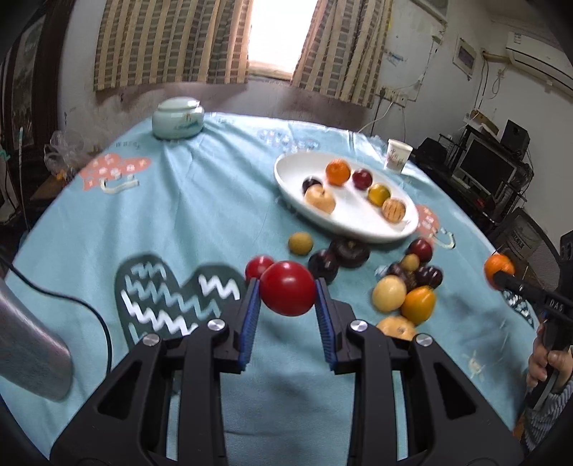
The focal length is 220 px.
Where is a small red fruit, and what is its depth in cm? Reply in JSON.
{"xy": [257, 264], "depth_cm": 19.9}
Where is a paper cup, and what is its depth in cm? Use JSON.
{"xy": [398, 151], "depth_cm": 50.4}
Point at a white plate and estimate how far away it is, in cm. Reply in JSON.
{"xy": [355, 217], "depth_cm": 32.7}
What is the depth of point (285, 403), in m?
0.126
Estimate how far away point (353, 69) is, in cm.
81.1
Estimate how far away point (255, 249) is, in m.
0.245
